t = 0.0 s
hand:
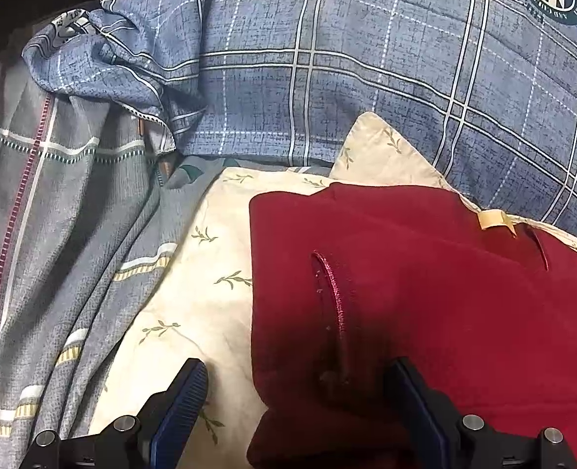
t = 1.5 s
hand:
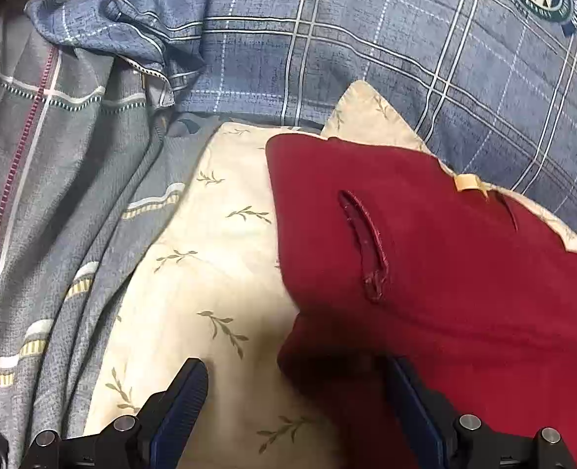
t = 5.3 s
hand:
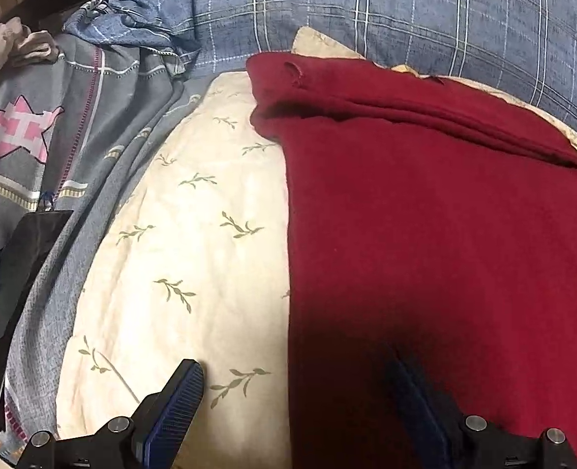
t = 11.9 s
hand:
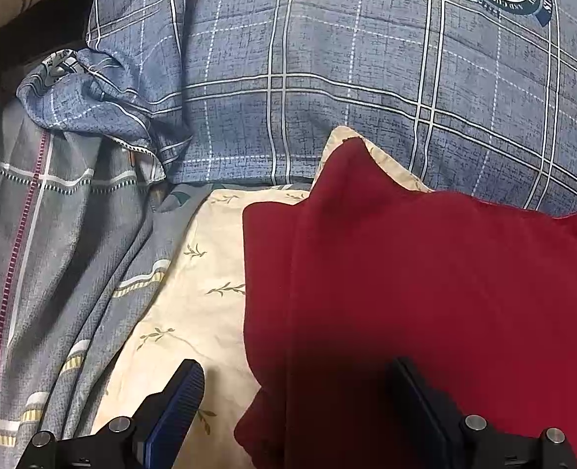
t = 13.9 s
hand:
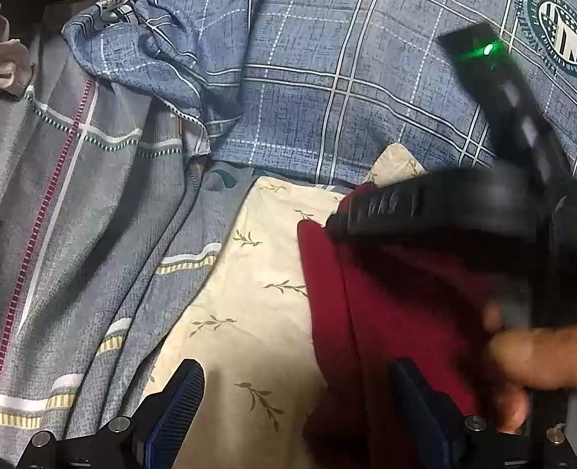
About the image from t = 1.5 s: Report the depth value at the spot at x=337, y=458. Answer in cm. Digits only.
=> 9.6
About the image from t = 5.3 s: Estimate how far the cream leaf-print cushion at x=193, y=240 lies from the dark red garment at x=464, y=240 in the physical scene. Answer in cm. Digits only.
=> 14.1
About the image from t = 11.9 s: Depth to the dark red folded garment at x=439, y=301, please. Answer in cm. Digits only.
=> 13.3
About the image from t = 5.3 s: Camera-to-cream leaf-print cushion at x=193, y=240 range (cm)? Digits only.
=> 14.9
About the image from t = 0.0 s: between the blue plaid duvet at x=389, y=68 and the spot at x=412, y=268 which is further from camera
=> blue plaid duvet at x=389, y=68
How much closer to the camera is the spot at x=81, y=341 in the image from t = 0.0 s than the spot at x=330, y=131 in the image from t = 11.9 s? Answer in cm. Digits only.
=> 14.7
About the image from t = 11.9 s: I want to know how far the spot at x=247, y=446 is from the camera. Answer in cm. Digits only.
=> 9.7
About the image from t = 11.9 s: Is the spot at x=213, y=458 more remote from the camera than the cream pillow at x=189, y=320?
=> Nope.
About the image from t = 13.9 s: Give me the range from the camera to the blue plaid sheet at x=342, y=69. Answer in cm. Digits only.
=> 26.6
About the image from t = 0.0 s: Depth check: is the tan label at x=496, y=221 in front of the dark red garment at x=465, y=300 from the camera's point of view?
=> Nope.
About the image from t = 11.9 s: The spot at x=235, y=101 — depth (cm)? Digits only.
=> 28.6
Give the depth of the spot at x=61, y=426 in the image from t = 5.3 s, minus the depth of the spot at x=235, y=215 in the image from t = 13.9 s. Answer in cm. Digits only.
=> -14.2
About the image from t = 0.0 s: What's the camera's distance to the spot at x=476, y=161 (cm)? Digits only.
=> 24.3
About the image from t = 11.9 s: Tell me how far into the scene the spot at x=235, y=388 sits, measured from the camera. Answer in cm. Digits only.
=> 12.1
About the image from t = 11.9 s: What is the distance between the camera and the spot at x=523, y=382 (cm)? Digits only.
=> 10.0
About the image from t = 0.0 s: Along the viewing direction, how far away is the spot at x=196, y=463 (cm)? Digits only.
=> 9.1
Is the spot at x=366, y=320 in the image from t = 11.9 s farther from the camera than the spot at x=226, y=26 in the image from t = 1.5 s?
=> Nope.
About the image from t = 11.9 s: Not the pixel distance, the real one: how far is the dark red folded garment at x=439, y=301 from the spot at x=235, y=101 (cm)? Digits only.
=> 26.2
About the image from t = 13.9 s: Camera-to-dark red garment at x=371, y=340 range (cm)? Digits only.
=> 12.4
